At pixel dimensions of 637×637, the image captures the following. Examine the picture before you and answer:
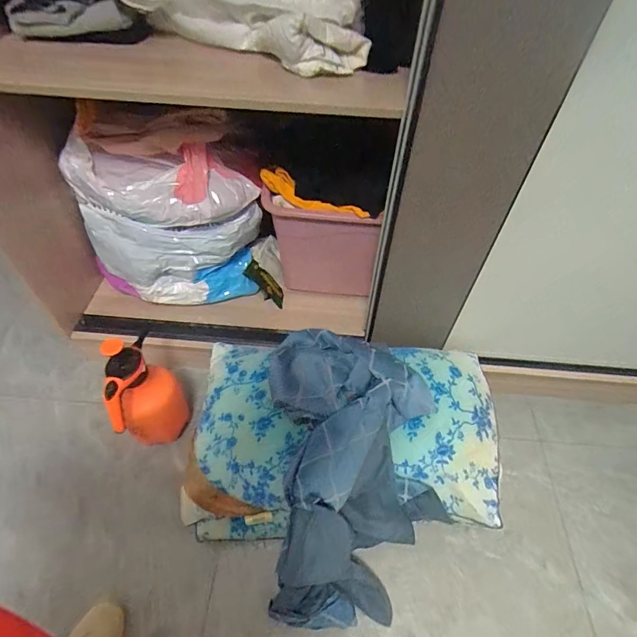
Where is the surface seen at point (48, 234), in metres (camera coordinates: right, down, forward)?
(-0.799, -0.249, 1.198)

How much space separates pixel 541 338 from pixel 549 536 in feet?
1.609

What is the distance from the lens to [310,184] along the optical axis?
1033 mm

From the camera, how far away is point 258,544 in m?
0.907

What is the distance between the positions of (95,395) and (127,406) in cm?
34.1

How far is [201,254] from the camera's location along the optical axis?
108.8 cm

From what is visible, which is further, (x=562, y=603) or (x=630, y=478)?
(x=630, y=478)

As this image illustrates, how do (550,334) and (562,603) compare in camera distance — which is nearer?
(562,603)

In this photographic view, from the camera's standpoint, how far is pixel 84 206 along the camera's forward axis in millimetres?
1104

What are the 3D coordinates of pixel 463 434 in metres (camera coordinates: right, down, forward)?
(0.304, 0.244, 0.850)

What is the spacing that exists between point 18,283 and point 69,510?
69.0cm

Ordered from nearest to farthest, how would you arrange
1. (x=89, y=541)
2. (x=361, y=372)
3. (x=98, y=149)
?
(x=361, y=372) < (x=89, y=541) < (x=98, y=149)

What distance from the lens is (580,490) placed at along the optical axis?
1033mm

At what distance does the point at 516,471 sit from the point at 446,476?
322mm

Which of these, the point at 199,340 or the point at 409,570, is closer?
the point at 409,570

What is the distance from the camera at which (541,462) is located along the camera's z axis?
1.061 metres

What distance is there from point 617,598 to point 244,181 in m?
1.283

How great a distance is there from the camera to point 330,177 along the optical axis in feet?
3.325

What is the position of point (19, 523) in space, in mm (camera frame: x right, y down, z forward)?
(-731, 503, 990)

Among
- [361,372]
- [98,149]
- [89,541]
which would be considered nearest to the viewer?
[361,372]

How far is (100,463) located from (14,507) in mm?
216

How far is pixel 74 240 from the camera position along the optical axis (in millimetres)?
1204

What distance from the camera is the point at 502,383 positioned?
1.117m
